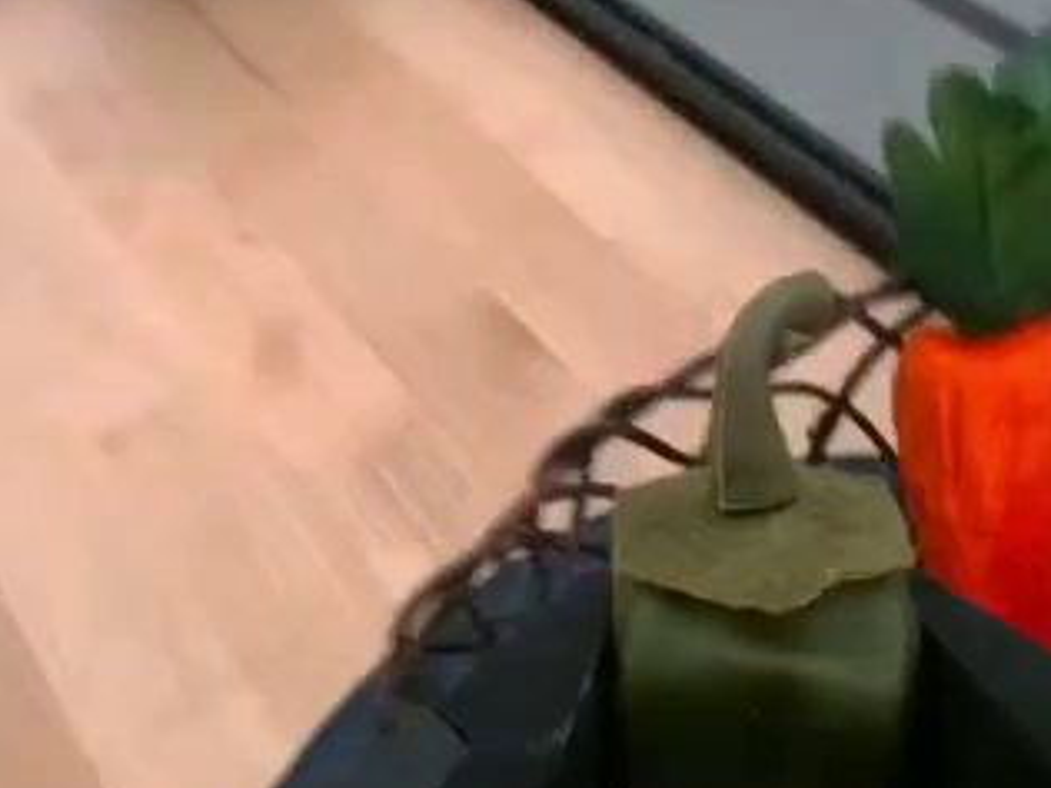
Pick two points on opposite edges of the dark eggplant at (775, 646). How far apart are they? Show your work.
Actual size ≈ 2.4 cm
Opposite edges: (616, 646), (916, 646)
Size in pixels = 916 − 616 = 300 px
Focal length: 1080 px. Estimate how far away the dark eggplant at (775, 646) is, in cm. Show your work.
Depth = focal length × actual size ÷ size in pixels = 1080 × 2.4 ÷ 300 = 8.6 cm
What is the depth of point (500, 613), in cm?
22.8
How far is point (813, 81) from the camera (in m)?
1.658
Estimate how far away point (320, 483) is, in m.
0.348
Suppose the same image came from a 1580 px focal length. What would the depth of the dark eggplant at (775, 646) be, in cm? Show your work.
Depth = focal length × actual size ÷ size in pixels = 1580 × 2.4 ÷ 300 = 12.6 cm
